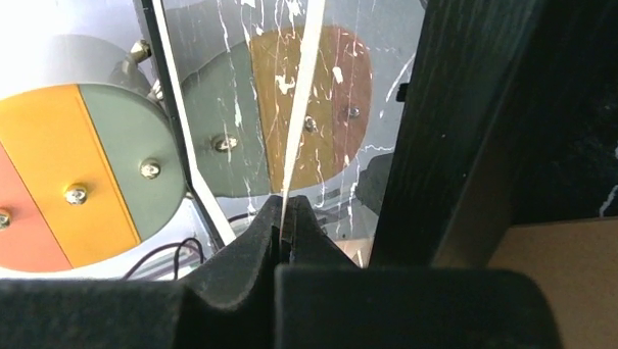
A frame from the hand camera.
**Length of the straight line joining the black frame bar at pixel (468, 55) and the round disc at pixel (60, 179) (cm)? Tell me briefly.**
Estimated: 47.1 centimeters.

**Is the black frame bar at pixel (468, 55) in excess of 10 centimeters from the lens? Return a boolean.**
False

**Would the round disc at pixel (60, 179) be more than 20 centimeters from the camera in this shot? Return a boolean.**
True

**camera to the point at (274, 159) distance pls
I need it in cm. Tell me briefly.**
That's 26.5 centimeters.

